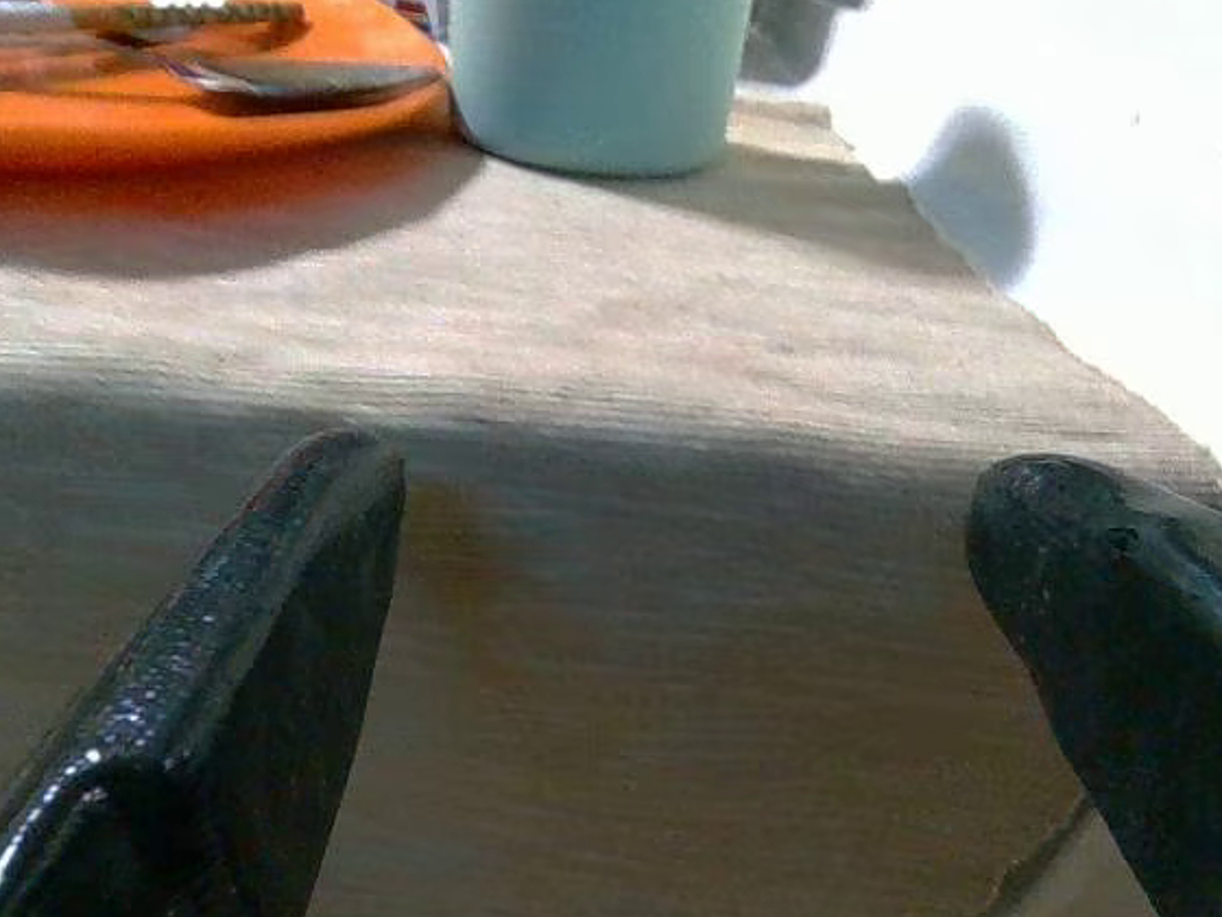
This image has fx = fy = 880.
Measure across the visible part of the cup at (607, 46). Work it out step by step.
Physical size: about 7.8 cm
Edge pixels: (448, 46), (743, 46)
Size in the image = 743 - 448 = 295 px
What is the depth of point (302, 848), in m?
0.070
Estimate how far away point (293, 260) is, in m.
0.151
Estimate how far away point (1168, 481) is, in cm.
12.5
